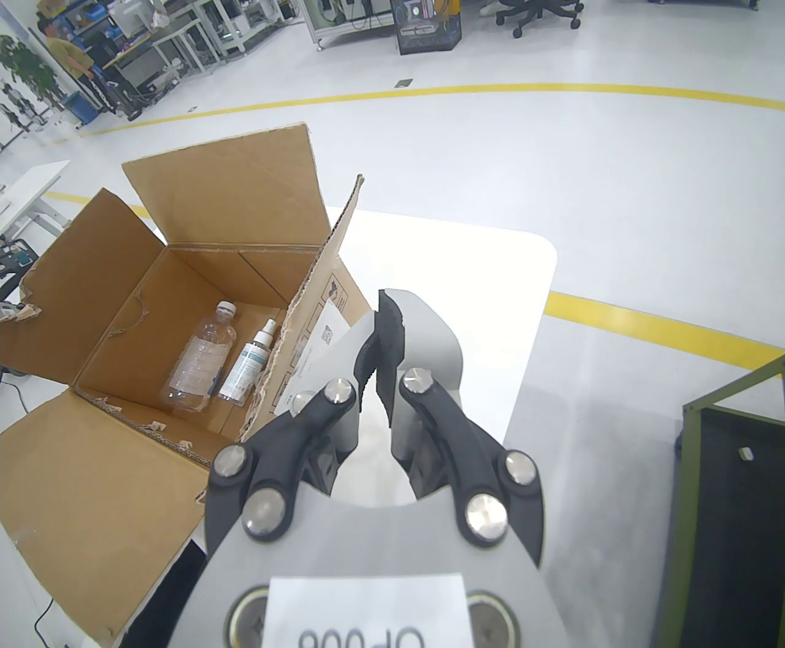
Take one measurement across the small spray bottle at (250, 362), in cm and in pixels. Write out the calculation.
Physical size ≈ 13.9 cm
Endpoints: (229, 401), (274, 319)
Size in pixels = √((274 − 229)² + (401 − 319)²) = 94 px
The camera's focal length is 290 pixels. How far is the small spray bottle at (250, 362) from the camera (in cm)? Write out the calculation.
Depth = focal length × physical size / size in pixels = 290 × 13.9 / 94 = 42.9 cm
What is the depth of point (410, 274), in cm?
47.4
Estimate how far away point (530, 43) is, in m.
2.01
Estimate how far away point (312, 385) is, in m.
0.09
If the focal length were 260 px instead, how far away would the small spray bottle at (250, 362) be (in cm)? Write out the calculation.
Depth = focal length × physical size / size in pixels = 260 × 13.9 / 94 = 38.4 cm
